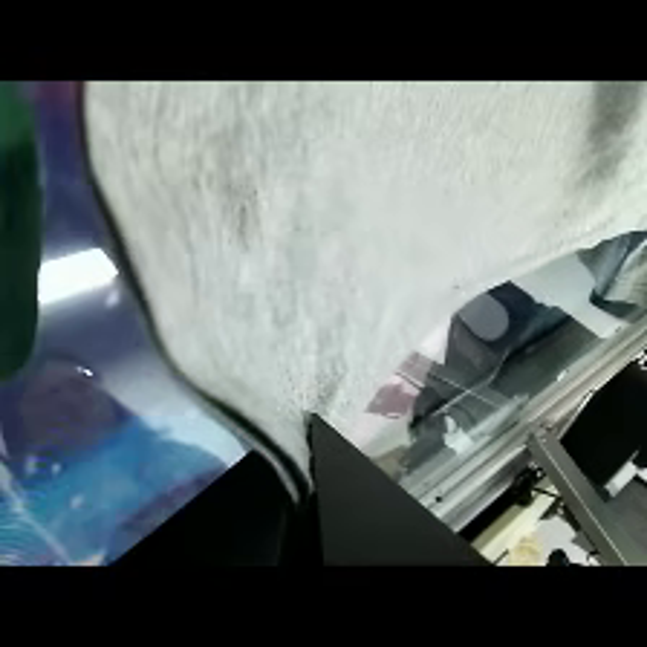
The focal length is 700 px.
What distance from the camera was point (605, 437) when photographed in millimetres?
776

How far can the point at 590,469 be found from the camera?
804 millimetres

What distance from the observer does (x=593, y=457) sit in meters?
0.796

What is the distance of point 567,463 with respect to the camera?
65.8 cm

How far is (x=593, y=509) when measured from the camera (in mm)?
623

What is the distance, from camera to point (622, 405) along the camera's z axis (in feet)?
2.492

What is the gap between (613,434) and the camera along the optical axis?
2.515 feet
